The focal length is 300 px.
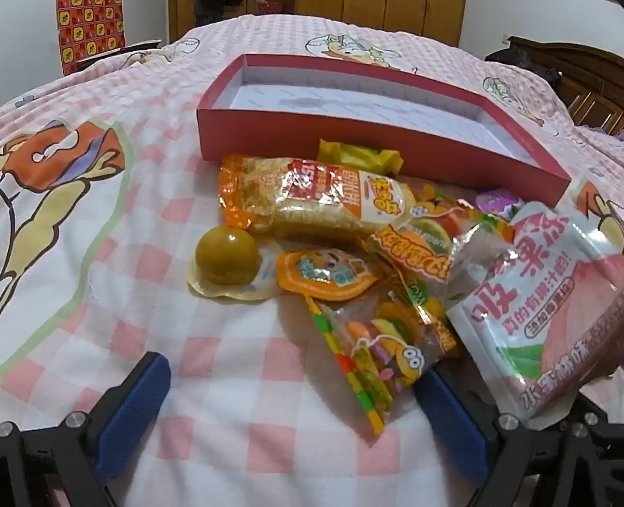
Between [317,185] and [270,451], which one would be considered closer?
[270,451]

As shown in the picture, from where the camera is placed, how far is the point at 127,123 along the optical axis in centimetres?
17.9

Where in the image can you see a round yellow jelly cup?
(228, 261)

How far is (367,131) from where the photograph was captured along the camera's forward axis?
147mm

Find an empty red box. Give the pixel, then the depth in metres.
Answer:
[303, 134], 0.148 metres

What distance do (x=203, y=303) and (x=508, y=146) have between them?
12.61 inches

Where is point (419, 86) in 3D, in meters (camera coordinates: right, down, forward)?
(0.122, -0.187, 0.277)

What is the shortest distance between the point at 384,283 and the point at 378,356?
0.094ft

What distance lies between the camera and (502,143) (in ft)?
0.847

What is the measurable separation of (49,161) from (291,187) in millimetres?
188

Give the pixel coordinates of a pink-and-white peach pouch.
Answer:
(553, 300)

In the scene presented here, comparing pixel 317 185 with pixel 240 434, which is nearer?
pixel 240 434

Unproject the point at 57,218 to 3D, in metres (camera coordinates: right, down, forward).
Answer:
(-0.148, -0.024, 0.125)

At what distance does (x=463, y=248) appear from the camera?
0.306ft

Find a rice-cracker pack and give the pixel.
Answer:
[327, 198]

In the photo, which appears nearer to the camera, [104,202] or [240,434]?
[240,434]

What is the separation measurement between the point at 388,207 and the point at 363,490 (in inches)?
4.38

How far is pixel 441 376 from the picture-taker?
0.275 ft

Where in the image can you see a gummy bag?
(379,348)

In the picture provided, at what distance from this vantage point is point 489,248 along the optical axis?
0.094 metres

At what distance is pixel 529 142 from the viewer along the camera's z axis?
0.220m

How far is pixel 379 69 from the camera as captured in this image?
0.870 feet
